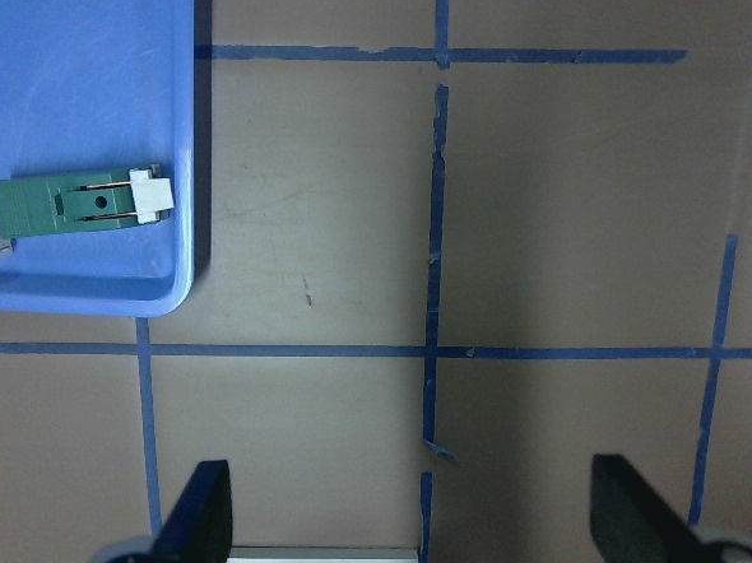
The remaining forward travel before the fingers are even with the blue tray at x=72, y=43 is 30 centimetres.
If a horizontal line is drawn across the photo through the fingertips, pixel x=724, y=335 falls above it.
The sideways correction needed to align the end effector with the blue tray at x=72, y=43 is 23 centimetres to the left.
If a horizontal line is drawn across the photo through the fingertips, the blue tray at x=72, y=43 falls above it.
